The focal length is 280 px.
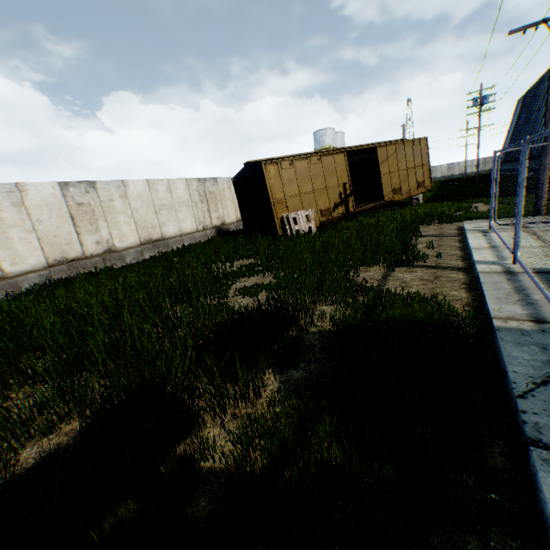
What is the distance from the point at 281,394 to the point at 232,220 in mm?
16631

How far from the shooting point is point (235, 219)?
736 inches

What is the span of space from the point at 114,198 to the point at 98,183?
0.81 meters

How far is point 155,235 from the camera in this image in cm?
1352

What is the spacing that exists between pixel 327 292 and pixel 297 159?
929 centimetres

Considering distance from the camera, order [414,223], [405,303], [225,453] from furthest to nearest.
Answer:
[414,223], [405,303], [225,453]

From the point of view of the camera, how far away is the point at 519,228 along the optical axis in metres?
4.91

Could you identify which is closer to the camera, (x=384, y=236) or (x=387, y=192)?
(x=384, y=236)

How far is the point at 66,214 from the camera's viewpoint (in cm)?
1035

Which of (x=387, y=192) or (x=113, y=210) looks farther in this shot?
(x=387, y=192)

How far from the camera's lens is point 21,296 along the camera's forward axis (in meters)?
8.05

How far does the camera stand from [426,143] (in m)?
18.0

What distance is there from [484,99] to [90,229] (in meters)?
35.5

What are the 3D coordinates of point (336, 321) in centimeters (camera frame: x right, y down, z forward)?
(99, 75, 442)

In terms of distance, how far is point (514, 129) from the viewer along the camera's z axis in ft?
137

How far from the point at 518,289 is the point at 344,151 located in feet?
39.4

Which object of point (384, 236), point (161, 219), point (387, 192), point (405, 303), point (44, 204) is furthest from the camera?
point (387, 192)

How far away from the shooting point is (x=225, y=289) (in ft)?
22.2

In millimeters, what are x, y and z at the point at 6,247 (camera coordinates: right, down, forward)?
(-8743, -881, 8953)

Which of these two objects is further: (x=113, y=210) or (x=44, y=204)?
(x=113, y=210)

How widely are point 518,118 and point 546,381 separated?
5692 cm

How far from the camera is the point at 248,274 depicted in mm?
7828

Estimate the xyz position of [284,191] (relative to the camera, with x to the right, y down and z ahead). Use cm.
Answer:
(45, -379, 1245)
